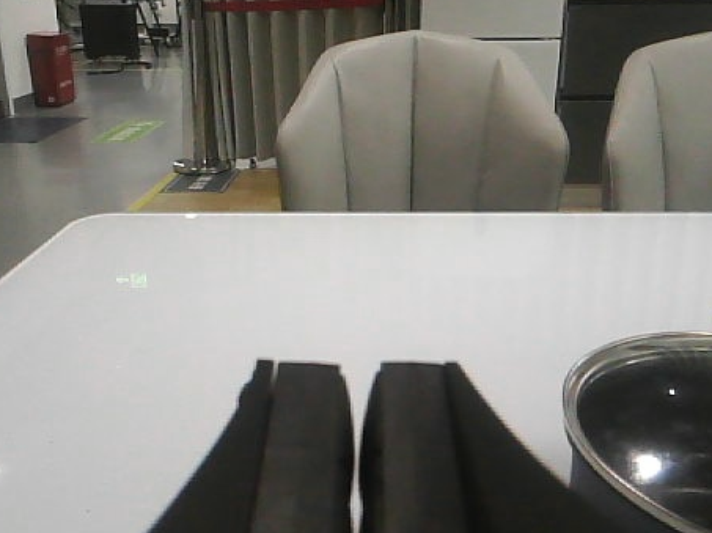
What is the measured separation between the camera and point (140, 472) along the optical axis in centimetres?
44.8

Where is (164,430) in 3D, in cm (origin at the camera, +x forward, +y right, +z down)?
(49.0, -12.0, 10.2)

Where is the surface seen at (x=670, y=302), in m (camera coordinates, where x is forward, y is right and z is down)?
(0.664, 0.269, 0.031)

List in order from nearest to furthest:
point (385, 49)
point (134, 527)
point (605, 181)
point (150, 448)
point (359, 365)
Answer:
point (134, 527)
point (150, 448)
point (359, 365)
point (605, 181)
point (385, 49)

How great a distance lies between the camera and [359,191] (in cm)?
133.2

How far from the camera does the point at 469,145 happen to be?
1.31 metres

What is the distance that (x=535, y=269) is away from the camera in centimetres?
73.8

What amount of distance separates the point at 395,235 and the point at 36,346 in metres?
0.39

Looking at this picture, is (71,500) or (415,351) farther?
(415,351)

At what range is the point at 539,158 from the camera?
1.24 m

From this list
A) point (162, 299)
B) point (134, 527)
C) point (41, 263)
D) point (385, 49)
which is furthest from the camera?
point (385, 49)

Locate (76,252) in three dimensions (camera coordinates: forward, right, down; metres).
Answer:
(0.800, -0.289, -0.015)

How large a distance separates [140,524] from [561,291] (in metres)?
0.42

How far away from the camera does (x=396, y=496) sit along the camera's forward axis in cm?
9.0

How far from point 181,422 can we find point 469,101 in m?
0.94

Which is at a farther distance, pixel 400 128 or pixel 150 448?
pixel 400 128

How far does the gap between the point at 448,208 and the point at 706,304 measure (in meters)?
0.71

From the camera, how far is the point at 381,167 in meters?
1.33

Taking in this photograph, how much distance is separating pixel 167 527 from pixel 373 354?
20.01 inches

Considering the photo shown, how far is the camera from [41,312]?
0.66 m

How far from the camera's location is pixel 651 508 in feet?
0.91

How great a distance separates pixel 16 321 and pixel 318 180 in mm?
691

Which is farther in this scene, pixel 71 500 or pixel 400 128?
pixel 400 128
